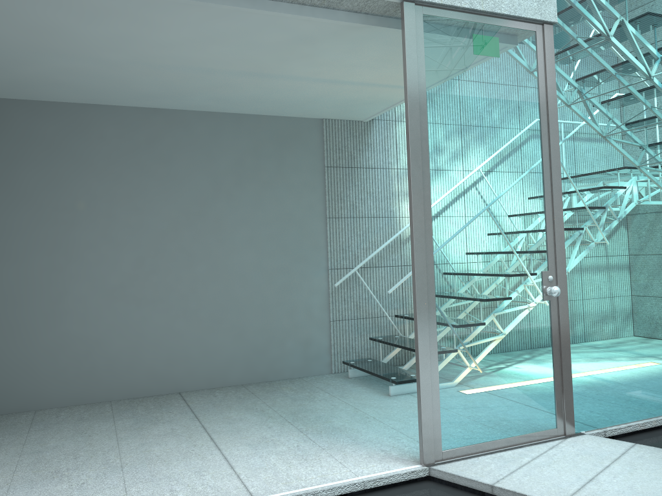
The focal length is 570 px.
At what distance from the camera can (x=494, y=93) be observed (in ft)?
8.96

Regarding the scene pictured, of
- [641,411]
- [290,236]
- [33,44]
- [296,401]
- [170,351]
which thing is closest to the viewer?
[33,44]

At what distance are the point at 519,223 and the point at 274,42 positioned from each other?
1506 mm

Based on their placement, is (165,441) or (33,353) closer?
(165,441)

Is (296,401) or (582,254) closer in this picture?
(582,254)

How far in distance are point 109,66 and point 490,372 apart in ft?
8.37

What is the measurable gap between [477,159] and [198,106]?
86.6 inches

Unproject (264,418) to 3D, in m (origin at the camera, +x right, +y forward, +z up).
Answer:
(-0.38, 3.27, -1.09)

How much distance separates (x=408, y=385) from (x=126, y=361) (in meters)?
1.90

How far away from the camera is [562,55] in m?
2.91

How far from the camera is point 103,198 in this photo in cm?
388

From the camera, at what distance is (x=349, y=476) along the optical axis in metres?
2.38

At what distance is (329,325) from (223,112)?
181 cm

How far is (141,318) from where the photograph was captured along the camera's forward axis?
12.9ft

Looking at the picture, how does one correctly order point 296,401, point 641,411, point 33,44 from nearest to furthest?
point 33,44, point 641,411, point 296,401

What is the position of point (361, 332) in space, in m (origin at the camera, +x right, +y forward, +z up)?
(0.24, 4.55, -0.83)

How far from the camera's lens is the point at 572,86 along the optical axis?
9.60 ft

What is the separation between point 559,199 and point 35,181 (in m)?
3.18

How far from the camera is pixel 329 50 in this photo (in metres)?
3.03

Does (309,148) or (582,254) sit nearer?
(582,254)

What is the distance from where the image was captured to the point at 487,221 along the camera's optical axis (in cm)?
267

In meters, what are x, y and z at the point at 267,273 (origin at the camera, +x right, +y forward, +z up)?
(-0.47, 4.29, -0.34)

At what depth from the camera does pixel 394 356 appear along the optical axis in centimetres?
466
